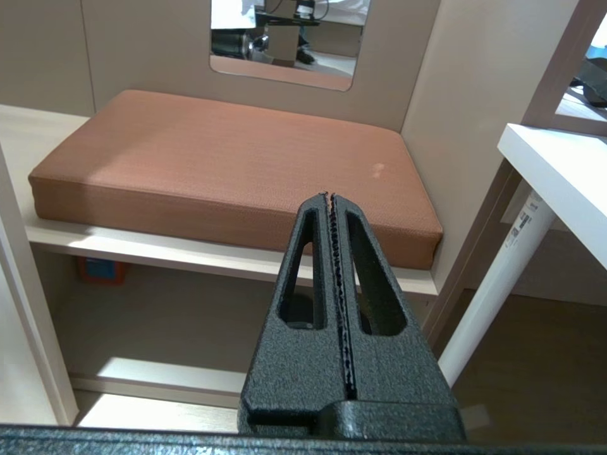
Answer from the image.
Estimate, in the real 3D scene, the distance from the point at (562, 380) to the brown cushion at pixel (236, 163). Measure in centimetres. Round it.
Answer: Approximately 103 centimetres.
The point at (449, 102): less than 180 centimetres from camera?
Answer: Yes.
What's the distance to the point at (107, 24) from the camera position in centimetres? Round it.
Answer: Approximately 89 centimetres.
